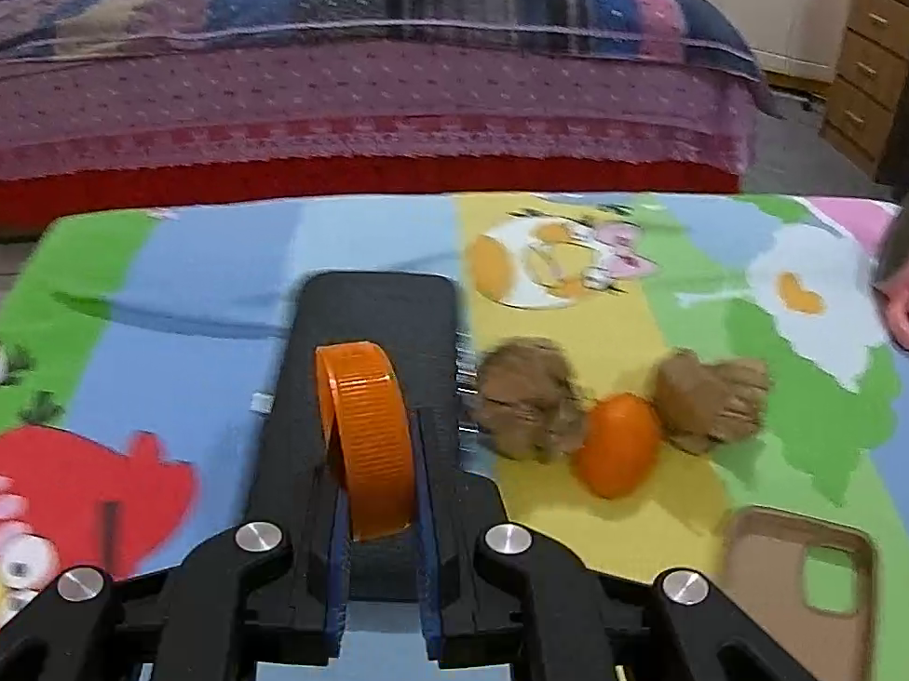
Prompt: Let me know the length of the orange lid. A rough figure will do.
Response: 4 cm

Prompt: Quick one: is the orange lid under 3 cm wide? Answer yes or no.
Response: yes

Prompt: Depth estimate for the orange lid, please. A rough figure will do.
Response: 9 cm

